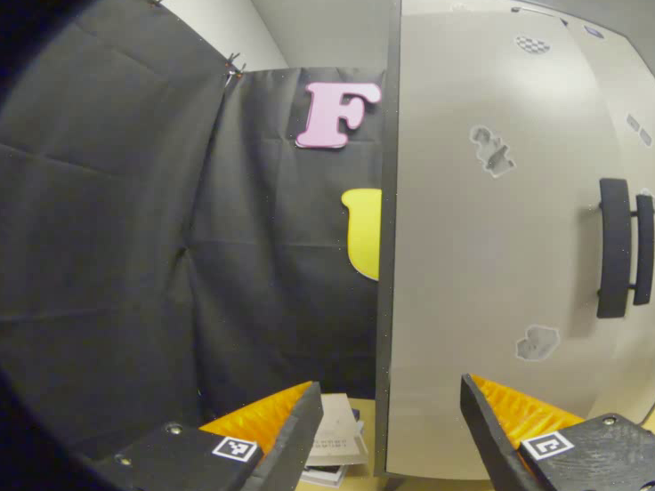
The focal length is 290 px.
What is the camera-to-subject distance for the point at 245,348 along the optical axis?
36.51 inches

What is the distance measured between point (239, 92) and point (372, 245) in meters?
0.932

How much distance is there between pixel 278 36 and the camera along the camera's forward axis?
6.361 feet

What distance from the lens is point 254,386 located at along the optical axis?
0.916m

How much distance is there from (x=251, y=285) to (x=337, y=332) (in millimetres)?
341

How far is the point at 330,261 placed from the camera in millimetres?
927

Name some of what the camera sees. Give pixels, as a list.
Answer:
- square black-and-white markers (236, 448)
- booklets (339, 442)

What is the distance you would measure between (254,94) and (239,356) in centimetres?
115.8

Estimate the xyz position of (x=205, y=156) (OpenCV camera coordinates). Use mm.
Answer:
(-500, -385, 1006)

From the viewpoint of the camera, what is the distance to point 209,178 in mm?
992

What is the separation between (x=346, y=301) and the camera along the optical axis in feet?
2.967

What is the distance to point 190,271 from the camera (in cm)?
93.9

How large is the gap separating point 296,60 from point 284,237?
2.509 metres

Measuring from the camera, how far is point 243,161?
993 millimetres

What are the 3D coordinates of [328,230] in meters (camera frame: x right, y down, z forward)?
(0.003, -0.055, 0.940)
